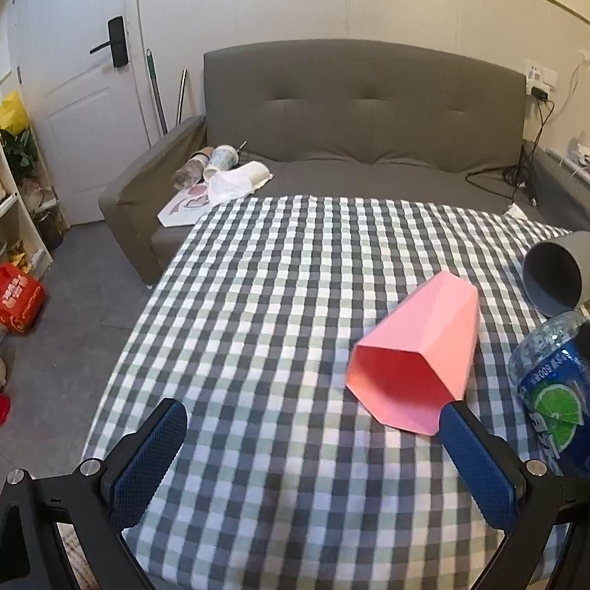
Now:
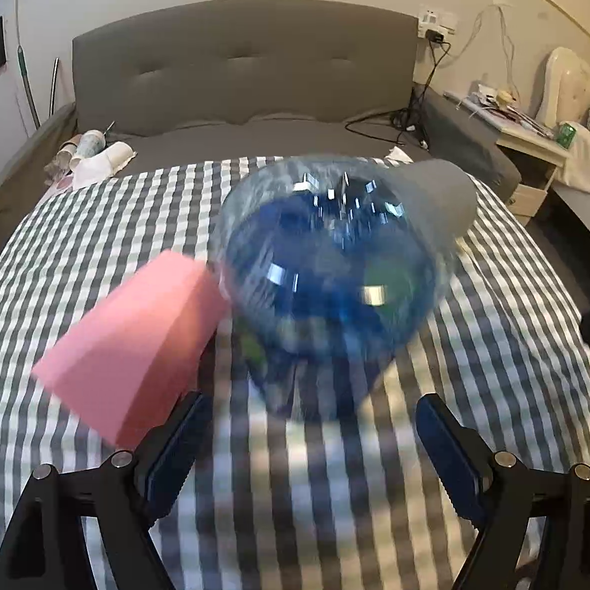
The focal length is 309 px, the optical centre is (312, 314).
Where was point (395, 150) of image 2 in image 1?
[513, 207]
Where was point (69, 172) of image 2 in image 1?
[201, 181]
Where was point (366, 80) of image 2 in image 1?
[482, 135]
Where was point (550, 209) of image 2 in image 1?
out of view
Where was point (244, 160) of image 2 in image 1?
[432, 206]
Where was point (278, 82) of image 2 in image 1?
[405, 128]
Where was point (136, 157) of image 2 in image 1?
[272, 179]
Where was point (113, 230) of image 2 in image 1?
[335, 244]
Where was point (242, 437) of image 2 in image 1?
[487, 418]
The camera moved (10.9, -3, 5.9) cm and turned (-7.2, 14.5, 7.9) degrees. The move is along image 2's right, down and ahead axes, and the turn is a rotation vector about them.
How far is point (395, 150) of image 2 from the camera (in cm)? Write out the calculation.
In image 1: (513, 207)
Lens distortion: too large to triangulate
Depth by eye ≈ 68.3 cm
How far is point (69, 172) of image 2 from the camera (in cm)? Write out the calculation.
In image 1: (201, 181)
Lens distortion: too large to triangulate
Depth by eye ≈ 63.2 cm
